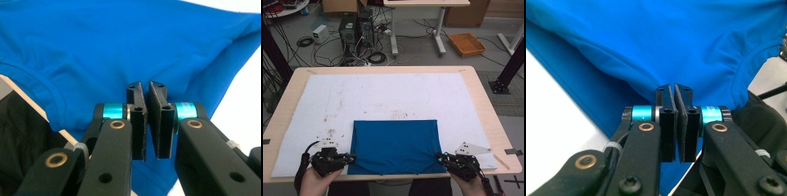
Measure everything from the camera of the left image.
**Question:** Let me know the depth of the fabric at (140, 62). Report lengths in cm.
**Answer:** About 17.6 centimetres.

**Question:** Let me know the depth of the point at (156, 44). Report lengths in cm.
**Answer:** About 18.3 centimetres.

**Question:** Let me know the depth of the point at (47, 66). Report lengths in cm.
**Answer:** About 18.9 centimetres.

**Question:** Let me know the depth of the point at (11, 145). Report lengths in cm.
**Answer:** About 33.1 centimetres.

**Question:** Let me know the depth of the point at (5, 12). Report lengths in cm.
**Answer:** About 22.5 centimetres.

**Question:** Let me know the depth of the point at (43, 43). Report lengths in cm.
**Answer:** About 19.5 centimetres.

